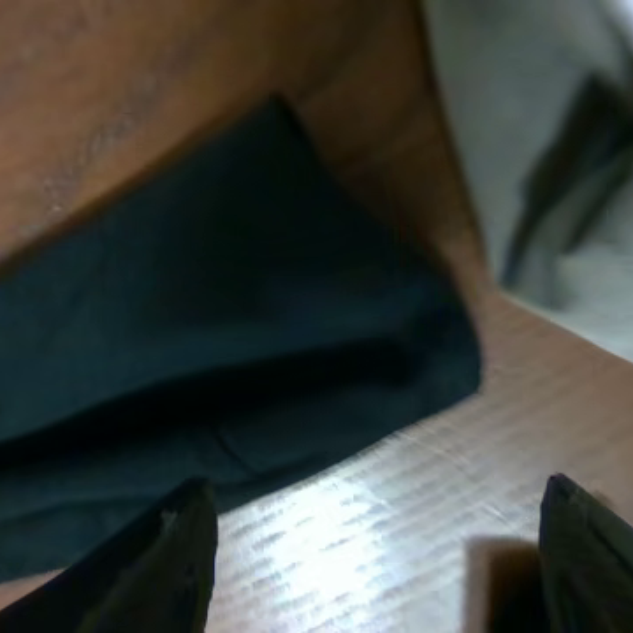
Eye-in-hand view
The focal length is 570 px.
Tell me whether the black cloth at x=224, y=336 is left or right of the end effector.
left
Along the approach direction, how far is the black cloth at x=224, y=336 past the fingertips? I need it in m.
0.062
